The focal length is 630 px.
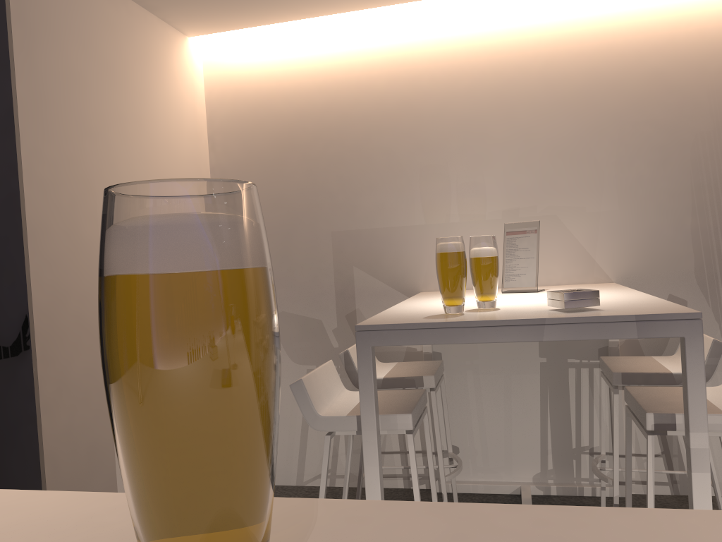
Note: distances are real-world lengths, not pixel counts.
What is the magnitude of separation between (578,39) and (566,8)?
0.17 m

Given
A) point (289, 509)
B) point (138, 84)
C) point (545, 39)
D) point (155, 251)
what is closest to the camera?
point (155, 251)

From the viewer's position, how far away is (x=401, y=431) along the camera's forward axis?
88.8 inches

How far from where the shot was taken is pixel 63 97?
2.49m

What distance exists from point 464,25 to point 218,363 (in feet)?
10.9

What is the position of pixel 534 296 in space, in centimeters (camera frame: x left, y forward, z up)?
(-73, 263, -11)

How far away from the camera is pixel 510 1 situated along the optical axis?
3265mm

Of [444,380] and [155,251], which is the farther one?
[444,380]

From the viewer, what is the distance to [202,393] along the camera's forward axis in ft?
1.10

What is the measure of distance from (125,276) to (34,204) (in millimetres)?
2262

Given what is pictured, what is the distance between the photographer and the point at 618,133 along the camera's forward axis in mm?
3167

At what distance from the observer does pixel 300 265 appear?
3.58m

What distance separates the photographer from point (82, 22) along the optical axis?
2630mm

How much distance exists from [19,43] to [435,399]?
219cm

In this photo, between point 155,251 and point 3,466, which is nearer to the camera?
point 155,251

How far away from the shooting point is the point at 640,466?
3200mm

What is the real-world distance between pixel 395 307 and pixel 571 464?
149cm

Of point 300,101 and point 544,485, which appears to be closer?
point 544,485

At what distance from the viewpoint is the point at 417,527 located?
0.46 m

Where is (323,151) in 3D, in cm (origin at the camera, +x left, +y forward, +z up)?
(21, 353, 67)

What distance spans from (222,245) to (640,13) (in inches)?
134

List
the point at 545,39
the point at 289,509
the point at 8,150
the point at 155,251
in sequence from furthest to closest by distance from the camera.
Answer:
the point at 545,39
the point at 8,150
the point at 289,509
the point at 155,251

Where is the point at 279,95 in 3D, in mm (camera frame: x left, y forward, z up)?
(466, 3575, 1002)
